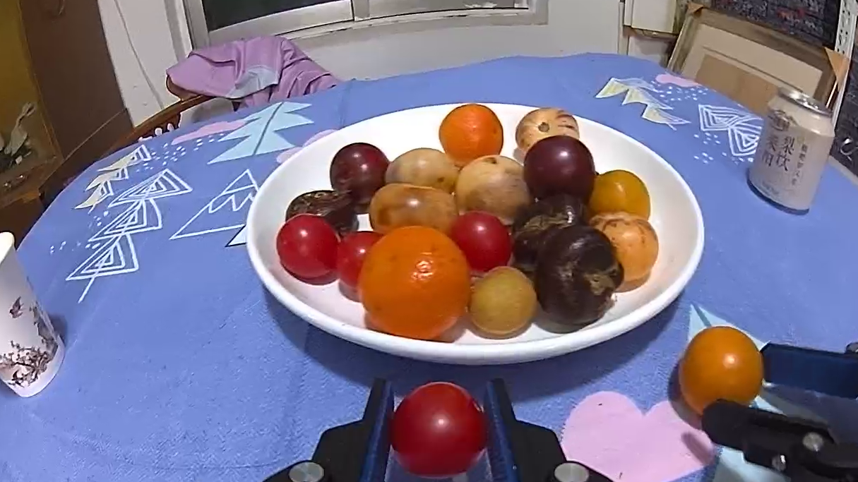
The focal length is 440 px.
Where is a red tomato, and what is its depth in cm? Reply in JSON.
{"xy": [439, 429], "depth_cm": 10.8}
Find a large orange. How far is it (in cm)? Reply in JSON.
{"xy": [414, 280], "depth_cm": 16.2}
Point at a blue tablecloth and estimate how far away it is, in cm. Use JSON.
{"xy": [160, 421], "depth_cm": 16.9}
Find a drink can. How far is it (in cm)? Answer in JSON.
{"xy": [789, 152], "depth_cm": 24.0}
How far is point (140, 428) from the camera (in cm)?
16.5
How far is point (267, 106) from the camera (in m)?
0.478
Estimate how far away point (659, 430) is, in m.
0.154
